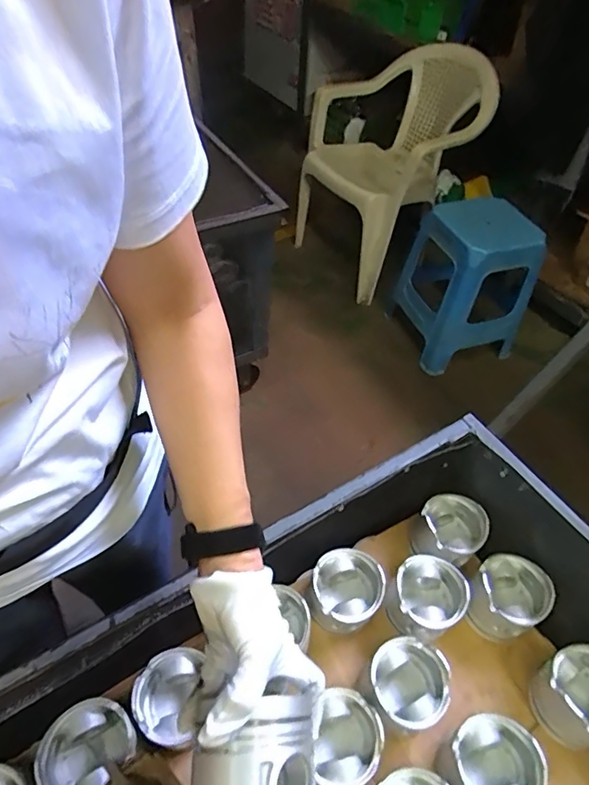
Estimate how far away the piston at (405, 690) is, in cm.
60.2
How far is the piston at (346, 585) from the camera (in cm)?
65.4
